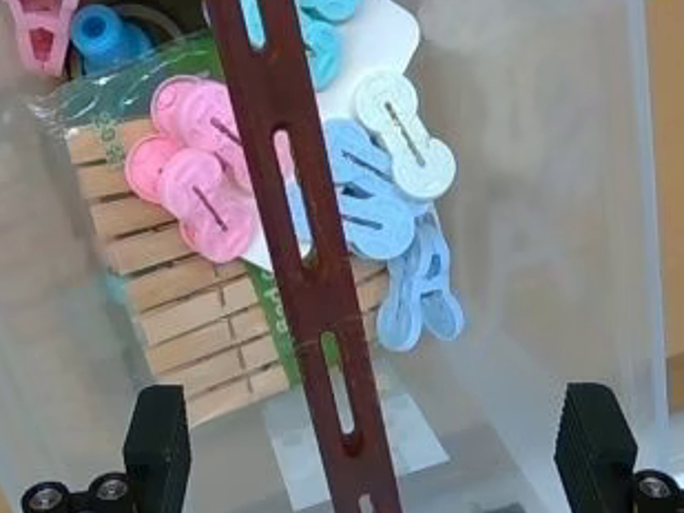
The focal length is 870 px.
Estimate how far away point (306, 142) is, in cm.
19.4
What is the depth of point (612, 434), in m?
0.164
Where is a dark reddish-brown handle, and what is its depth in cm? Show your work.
Pixel: (266, 74)
Edges: (256, 200), (329, 182)
Size in the image = √((329 - 256)² + (200 - 182)²) = 75 px
True size ≈ 1.7 cm
Depth = focal length × true size / size in the image = 870 × 1.7 / 75 = 19.7 cm
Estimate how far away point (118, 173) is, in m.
0.328
